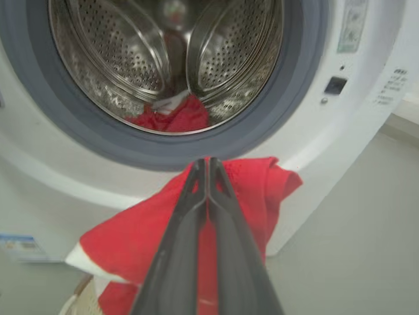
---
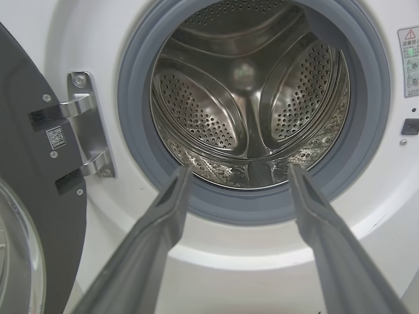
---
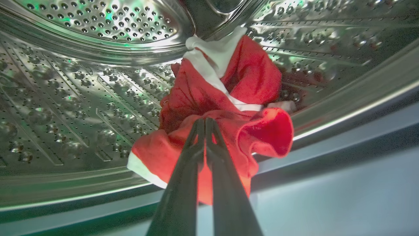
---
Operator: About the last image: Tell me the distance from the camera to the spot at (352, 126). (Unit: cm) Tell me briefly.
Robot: The spot at (352, 126) sits about 13.1 cm away.
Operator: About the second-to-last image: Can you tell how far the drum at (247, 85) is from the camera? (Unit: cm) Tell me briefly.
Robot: The camera is 66.5 cm from the drum at (247, 85).
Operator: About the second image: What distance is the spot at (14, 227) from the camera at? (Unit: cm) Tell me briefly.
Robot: Roughly 19.7 cm.
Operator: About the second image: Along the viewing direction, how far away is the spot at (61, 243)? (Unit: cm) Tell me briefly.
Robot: Depth: 30.5 cm.
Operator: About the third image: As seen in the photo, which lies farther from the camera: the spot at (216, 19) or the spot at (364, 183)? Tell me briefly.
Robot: The spot at (216, 19) is deeper.
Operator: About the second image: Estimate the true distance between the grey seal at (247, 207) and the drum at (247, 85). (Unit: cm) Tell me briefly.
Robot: It comes to 38.5 cm.
